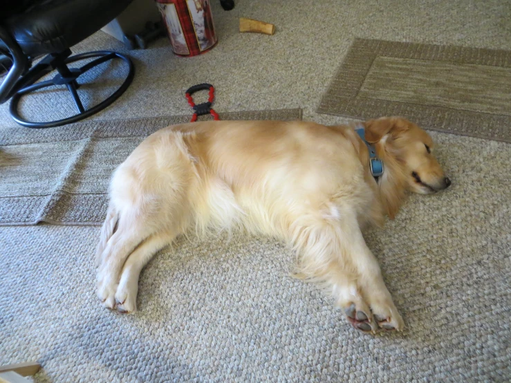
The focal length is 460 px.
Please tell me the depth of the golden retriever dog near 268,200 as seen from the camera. The image puts the golden retriever dog near 268,200 at a depth of 127cm.
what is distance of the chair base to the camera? Measured from the camera, the chair base is 184cm away.
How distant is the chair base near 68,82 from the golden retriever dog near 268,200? The real-world distance between the golden retriever dog near 268,200 and the chair base near 68,82 is approximately 108cm.
